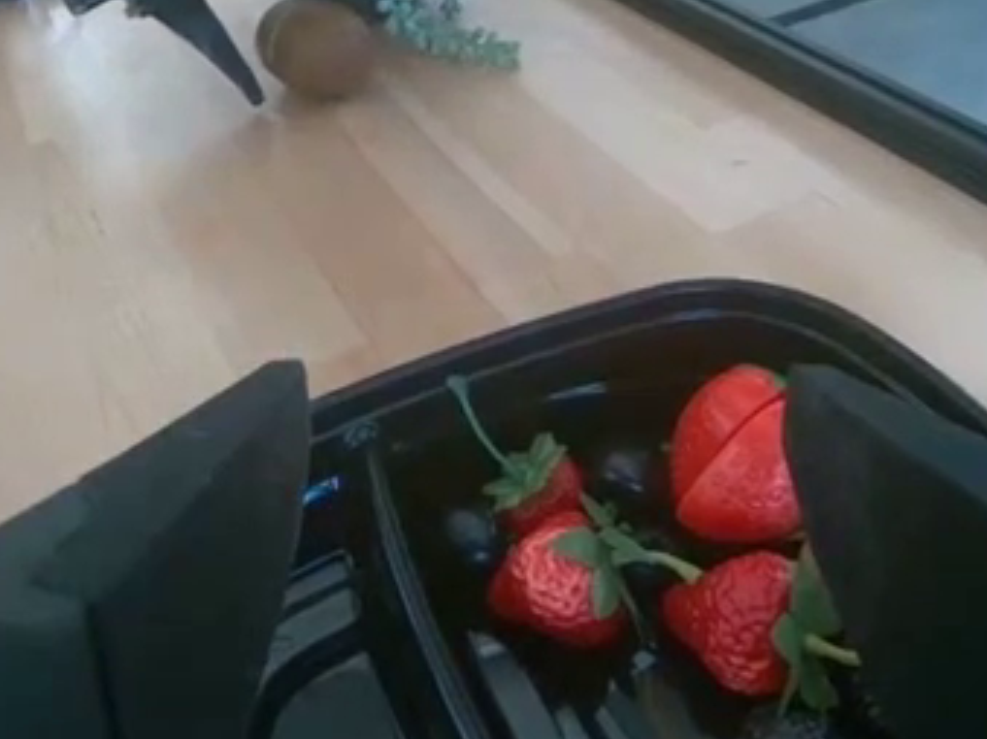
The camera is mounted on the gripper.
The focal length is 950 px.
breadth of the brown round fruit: 6.2 centimeters
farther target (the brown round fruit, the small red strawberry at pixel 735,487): The brown round fruit
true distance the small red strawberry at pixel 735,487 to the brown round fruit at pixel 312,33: 32.8 centimeters
